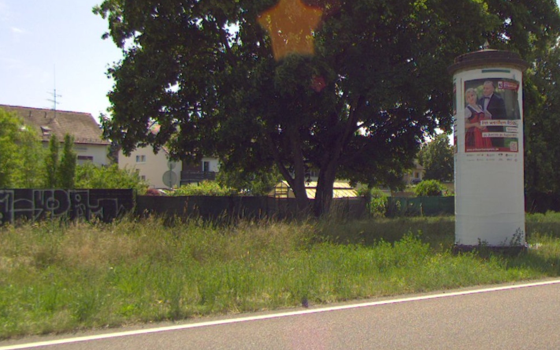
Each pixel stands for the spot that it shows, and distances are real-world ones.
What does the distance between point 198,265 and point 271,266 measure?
44.6 inches

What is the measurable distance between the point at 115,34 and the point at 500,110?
13.8 meters

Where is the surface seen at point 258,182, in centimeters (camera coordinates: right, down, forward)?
(-183, 60, 4987)

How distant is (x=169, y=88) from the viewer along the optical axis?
24.9 m

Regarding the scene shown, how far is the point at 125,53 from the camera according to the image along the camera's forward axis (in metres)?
22.2

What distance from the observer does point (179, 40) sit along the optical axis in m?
21.6

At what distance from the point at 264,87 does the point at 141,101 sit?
418 cm

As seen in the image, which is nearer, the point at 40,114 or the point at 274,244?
the point at 274,244

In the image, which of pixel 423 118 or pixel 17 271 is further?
pixel 423 118

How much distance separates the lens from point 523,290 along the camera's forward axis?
766 centimetres

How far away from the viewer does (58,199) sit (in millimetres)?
22195

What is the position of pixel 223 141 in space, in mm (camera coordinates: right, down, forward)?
(-2381, -1381, 24472)

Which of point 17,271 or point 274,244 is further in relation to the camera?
point 274,244

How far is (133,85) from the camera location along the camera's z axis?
1987 cm

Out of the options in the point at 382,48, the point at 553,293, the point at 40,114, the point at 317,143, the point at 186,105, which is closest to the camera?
the point at 553,293

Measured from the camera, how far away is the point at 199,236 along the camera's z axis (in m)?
11.1

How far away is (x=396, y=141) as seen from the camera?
22.5 m

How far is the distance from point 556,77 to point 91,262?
41.9 metres

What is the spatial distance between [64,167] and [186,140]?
722cm

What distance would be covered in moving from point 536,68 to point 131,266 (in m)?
42.4

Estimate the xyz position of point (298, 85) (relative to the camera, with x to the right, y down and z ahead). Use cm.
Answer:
(65, -295, 1950)

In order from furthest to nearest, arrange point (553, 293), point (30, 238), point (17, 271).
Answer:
1. point (30, 238)
2. point (17, 271)
3. point (553, 293)

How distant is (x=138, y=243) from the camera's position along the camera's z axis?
34.7 feet
